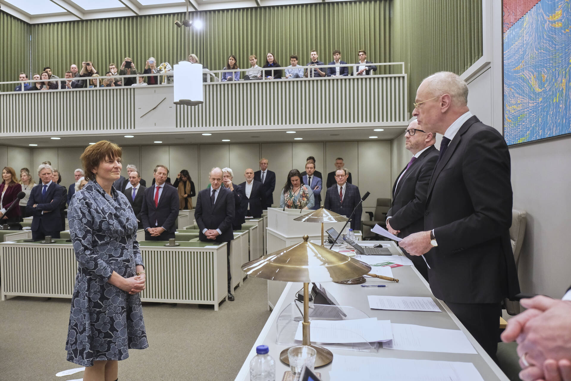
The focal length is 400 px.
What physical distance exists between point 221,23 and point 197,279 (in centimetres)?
845

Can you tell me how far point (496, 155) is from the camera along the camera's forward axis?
1.52 metres

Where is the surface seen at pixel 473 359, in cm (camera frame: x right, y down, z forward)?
(58, 52, 122)

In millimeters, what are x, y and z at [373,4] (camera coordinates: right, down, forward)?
(2227, -4684, 10023)

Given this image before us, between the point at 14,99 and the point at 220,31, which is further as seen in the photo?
the point at 220,31

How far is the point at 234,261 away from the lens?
5133 millimetres

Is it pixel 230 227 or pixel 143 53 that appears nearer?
pixel 230 227

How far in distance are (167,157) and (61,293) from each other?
21.9 feet

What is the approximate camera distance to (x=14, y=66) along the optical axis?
11055 mm

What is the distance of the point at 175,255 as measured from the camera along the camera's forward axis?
4410 millimetres

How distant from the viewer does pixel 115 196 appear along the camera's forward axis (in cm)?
219

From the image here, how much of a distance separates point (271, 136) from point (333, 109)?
6.12 ft

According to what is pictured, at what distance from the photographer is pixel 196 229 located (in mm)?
6367

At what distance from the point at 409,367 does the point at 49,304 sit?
489 centimetres

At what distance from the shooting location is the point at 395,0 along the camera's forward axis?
9.23 m

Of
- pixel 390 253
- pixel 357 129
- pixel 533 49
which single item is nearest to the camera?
pixel 533 49

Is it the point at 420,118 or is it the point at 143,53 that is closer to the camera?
the point at 420,118

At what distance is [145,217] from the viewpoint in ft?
16.9

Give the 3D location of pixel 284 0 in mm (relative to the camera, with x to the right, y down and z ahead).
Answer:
(-27, -4946, 10336)

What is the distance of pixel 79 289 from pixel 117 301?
19cm

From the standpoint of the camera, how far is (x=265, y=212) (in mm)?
8492

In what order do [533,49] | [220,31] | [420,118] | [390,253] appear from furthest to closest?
[220,31] > [390,253] > [533,49] > [420,118]

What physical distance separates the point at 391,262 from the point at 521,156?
107 centimetres
